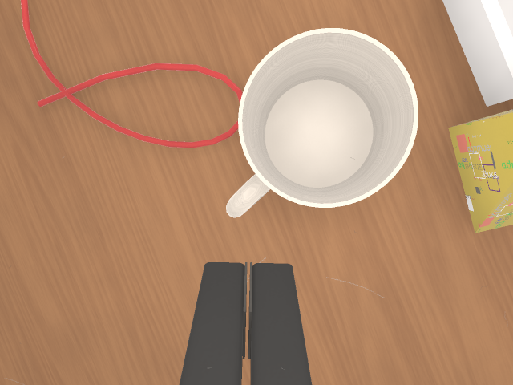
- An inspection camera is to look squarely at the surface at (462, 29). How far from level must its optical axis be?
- 0 degrees
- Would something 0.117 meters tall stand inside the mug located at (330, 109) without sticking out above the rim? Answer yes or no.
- No
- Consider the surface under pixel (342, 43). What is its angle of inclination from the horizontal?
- 90 degrees
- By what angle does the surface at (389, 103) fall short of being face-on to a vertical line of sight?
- 89 degrees
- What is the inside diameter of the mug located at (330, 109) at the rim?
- 0.069 meters
